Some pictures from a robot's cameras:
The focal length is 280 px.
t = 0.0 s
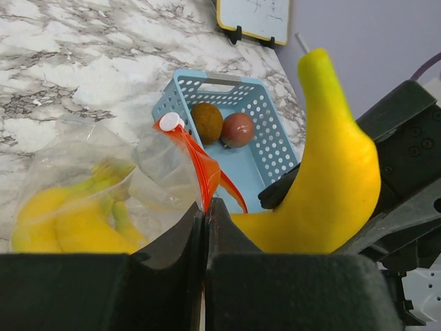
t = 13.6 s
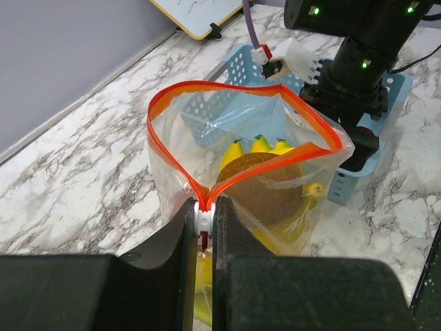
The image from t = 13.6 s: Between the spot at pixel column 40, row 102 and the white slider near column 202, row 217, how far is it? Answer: 65.3 centimetres
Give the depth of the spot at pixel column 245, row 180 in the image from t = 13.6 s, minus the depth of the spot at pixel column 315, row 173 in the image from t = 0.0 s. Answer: 3.7 centimetres
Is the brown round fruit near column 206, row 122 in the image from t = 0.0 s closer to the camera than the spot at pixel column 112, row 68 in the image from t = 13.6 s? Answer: yes
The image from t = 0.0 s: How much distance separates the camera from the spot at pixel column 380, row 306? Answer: 2.9 centimetres
